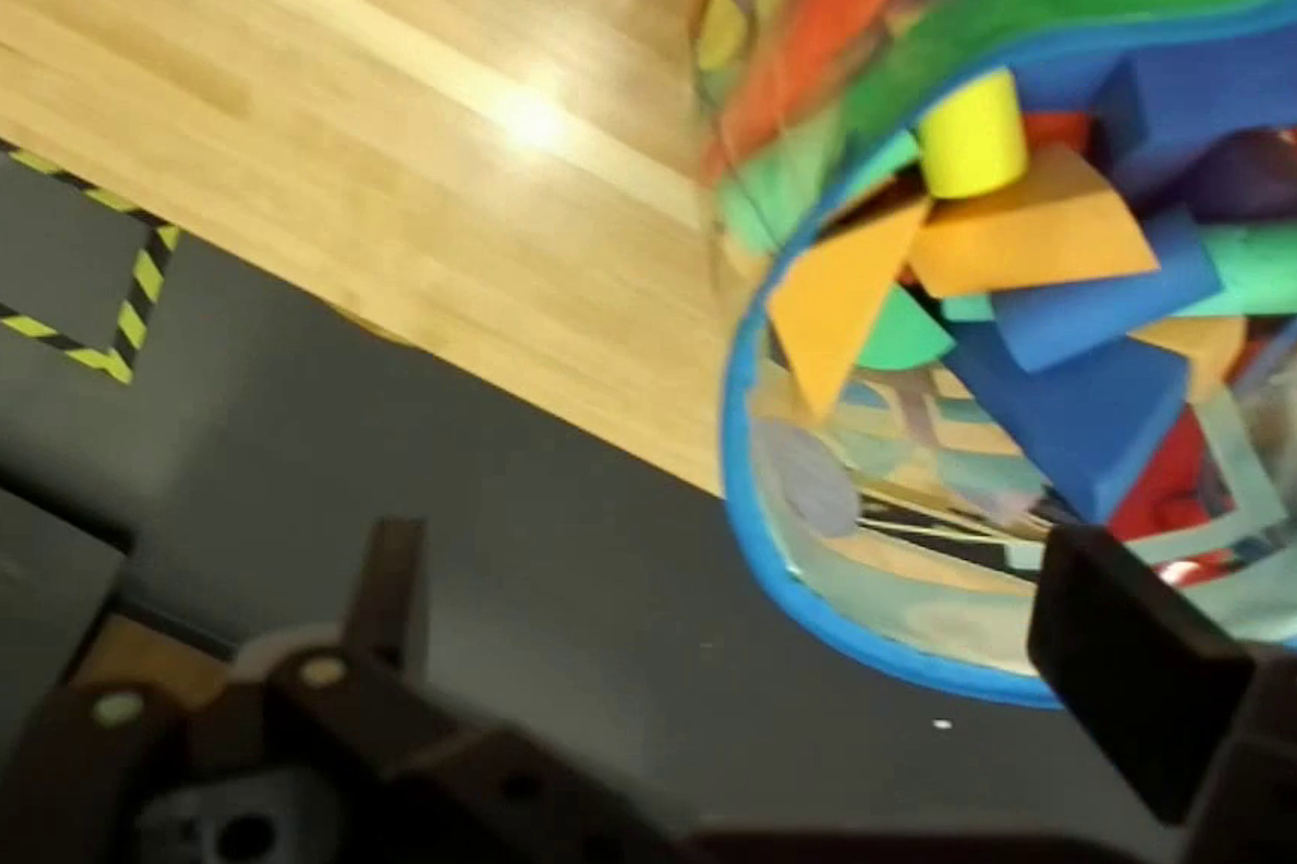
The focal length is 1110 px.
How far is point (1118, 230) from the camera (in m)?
0.404
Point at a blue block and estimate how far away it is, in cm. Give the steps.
Location: (1086, 413)
Opposite edges: (958, 325), (1155, 452)
Size in the image = √((1155 − 958)² + (452 − 325)²) = 234 px
Real size ≈ 9.9 cm
Depth = focal length × real size ÷ size in the image = 1110 × 9.9 ÷ 234 = 47.0 cm
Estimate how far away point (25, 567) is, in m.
2.329
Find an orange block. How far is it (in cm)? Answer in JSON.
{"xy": [1047, 231], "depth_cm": 42.6}
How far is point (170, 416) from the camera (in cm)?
220.4
